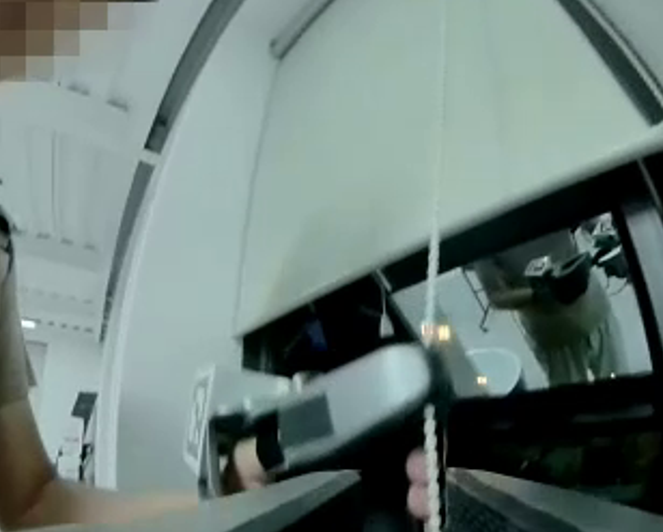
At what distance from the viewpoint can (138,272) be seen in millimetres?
625

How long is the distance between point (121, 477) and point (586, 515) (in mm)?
668

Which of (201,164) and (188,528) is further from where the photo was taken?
(201,164)

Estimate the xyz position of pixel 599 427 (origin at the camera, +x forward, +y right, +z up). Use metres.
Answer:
(0.621, 0.713, -0.427)

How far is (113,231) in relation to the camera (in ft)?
8.178

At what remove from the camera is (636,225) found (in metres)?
0.209

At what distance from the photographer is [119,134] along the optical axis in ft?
5.492

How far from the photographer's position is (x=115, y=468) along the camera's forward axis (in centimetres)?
46.2

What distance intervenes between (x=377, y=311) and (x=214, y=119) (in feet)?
2.343

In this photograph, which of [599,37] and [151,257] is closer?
[599,37]

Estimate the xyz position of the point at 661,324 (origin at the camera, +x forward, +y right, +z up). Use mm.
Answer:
(173, 257, -38)

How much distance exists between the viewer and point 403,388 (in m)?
0.101

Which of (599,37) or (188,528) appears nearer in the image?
(188,528)

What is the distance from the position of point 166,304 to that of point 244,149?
48.1 cm

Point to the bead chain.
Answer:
[435, 218]

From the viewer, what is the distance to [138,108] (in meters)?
1.515

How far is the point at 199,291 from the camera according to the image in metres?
0.693

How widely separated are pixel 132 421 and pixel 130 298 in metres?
0.226
